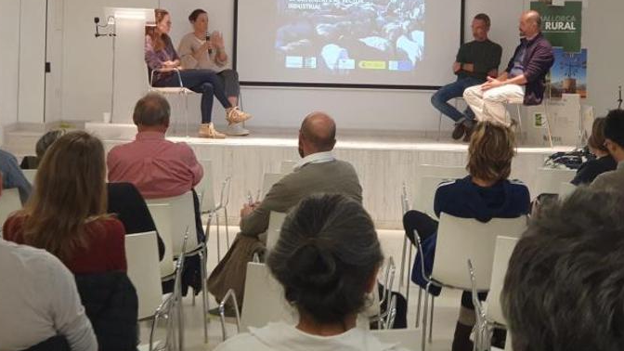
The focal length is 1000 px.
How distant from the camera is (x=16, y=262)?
2.29 meters

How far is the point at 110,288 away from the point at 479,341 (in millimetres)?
1353

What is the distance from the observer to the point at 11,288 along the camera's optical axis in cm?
228

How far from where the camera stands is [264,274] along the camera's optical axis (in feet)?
11.2

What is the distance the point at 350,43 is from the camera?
38.9 feet

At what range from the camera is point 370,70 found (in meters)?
11.9

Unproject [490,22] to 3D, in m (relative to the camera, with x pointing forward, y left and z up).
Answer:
(11.90, -2.13, 1.82)

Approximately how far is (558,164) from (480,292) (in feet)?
13.5

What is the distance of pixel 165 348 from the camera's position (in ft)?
12.8

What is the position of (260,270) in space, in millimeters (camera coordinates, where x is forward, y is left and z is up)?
(3418, 176, -326)

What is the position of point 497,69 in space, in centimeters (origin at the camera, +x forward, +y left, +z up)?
(1138, -211, 121)

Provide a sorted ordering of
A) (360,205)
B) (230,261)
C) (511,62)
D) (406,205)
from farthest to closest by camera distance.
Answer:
(511,62) → (406,205) → (230,261) → (360,205)

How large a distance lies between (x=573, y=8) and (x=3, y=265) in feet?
32.2

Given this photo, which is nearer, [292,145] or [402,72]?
[292,145]

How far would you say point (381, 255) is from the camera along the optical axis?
6.81 ft

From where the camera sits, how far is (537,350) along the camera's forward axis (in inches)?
39.6

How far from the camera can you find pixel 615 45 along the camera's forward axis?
12.3 metres

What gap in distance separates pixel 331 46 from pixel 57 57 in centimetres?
333

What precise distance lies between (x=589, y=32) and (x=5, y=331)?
10899 millimetres

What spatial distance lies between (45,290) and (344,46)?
976 centimetres

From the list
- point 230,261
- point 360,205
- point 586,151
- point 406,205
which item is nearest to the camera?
point 360,205

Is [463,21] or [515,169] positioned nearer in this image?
[515,169]
